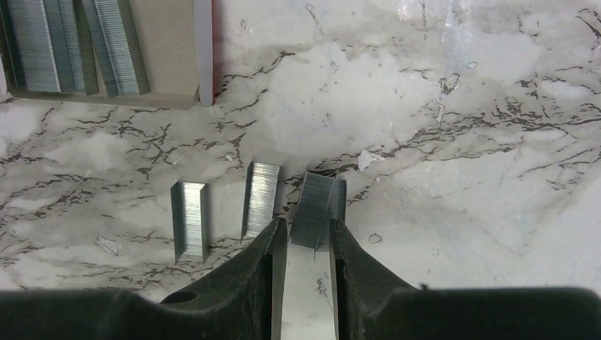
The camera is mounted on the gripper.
Operator: What distance separates pixel (x=374, y=218) from the camera?
Robot: About 15.8 centimetres
Operator: Checking: how far is pixel (x=456, y=223) from my camera right now?
Robot: About 15.7 centimetres
Operator: Can you estimate how far pixel (x=162, y=263) is from pixel (x=374, y=218)?
Robot: About 10.0 centimetres
Operator: Report the depth value at pixel (x=510, y=242).
Robot: About 15.8 centimetres
